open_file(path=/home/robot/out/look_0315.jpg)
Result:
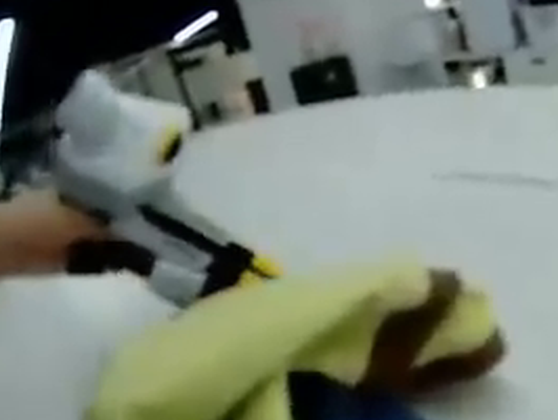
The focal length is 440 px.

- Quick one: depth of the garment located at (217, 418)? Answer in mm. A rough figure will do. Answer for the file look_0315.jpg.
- 128 mm
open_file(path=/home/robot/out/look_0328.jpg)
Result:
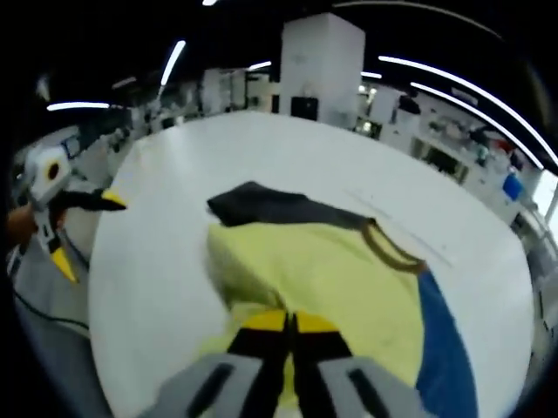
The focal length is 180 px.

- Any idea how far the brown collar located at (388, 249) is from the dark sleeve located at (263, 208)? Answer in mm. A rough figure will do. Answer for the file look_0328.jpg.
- 225 mm
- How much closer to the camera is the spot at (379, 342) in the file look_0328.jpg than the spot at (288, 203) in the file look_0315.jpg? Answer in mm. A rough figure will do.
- 376 mm
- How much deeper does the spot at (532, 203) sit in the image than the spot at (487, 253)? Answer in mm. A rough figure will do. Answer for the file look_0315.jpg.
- 53 mm
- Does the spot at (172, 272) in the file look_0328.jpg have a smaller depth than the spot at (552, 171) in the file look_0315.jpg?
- Yes
